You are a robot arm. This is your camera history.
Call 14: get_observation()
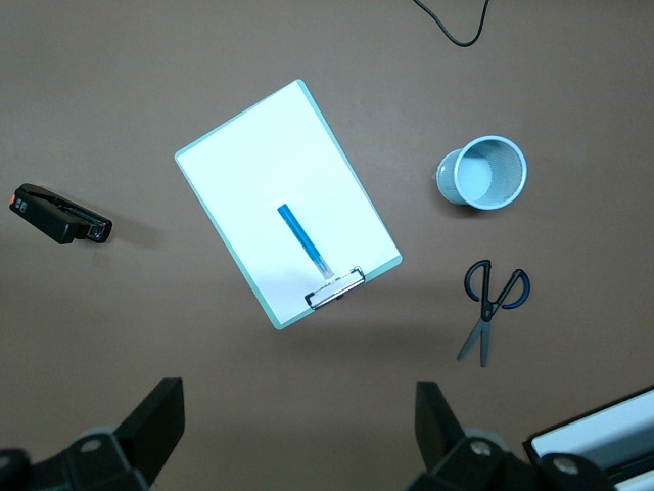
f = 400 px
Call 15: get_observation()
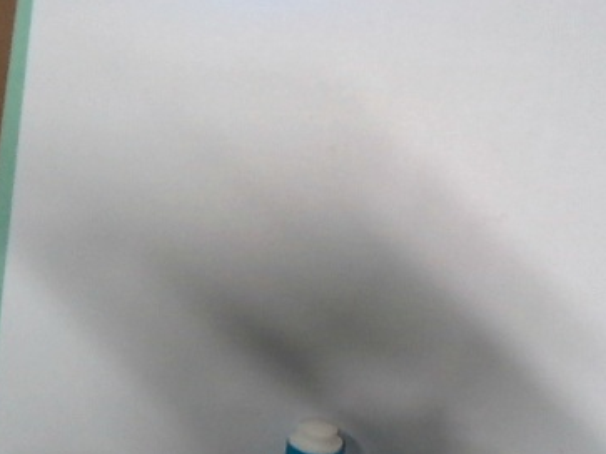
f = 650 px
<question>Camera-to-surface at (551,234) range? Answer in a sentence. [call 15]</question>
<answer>The distance between the camera and the surface at (551,234) comes out to 0.174 m.</answer>
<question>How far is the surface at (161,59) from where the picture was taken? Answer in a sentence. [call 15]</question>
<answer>The surface at (161,59) is at a depth of 0.183 m.</answer>
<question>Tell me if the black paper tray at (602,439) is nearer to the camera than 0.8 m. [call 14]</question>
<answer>yes</answer>
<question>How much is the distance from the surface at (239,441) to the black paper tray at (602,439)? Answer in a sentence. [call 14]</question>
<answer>The 3D distance between the surface at (239,441) and the black paper tray at (602,439) comes to 0.556 m.</answer>
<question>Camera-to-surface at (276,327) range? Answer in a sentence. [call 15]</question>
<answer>The surface at (276,327) sits 0.182 m from the camera.</answer>
